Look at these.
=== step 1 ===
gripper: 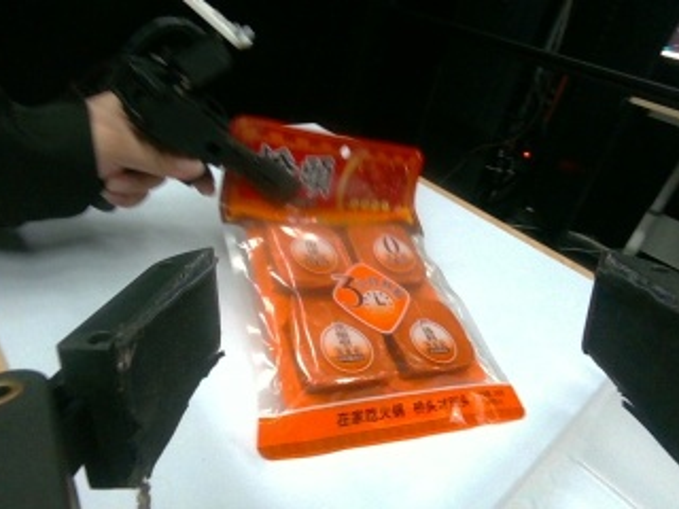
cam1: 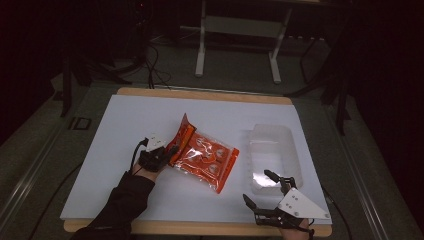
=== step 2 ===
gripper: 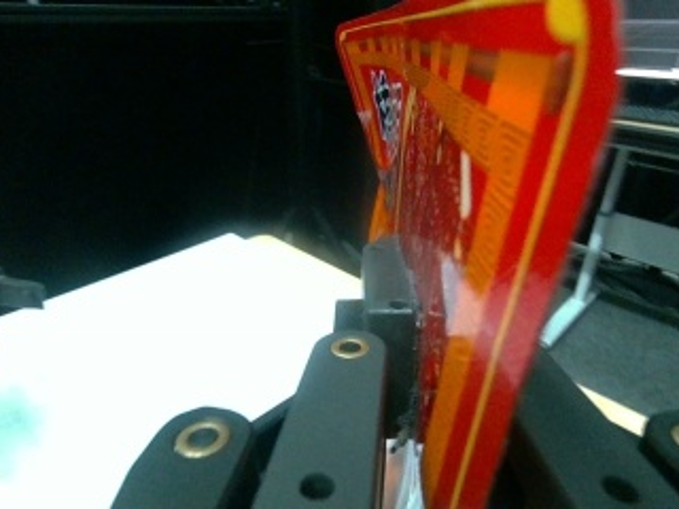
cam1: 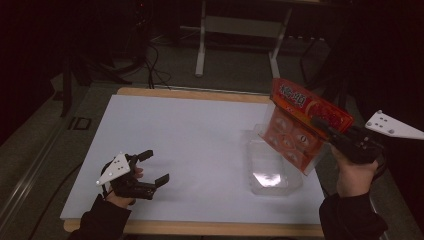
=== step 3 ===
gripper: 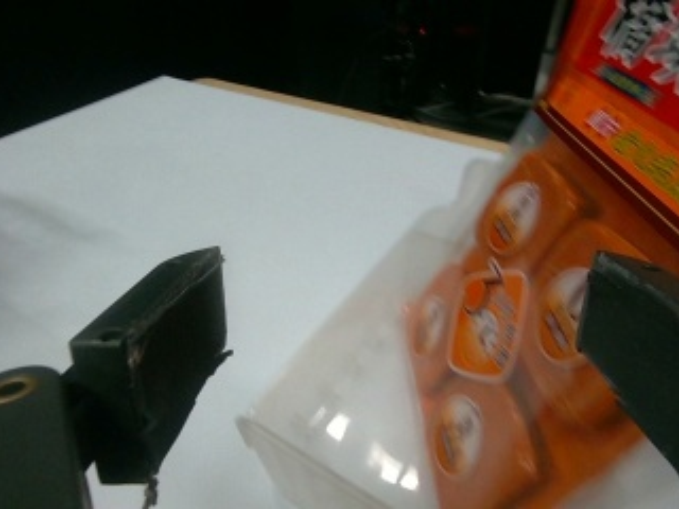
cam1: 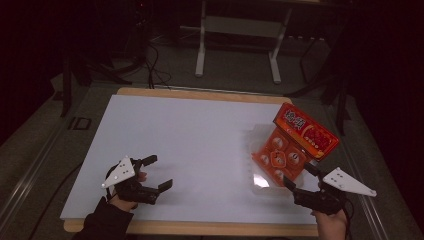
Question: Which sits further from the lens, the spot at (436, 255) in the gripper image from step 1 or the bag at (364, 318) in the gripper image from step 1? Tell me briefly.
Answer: The spot at (436, 255) in the gripper image from step 1 is further.

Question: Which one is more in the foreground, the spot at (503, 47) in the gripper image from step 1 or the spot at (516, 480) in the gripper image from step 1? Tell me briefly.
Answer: The spot at (516, 480) in the gripper image from step 1 is the nearer one.

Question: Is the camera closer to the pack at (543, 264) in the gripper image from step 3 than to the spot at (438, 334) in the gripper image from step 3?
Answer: Yes

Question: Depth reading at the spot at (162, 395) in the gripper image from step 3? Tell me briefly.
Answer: 2.9 inches or so.

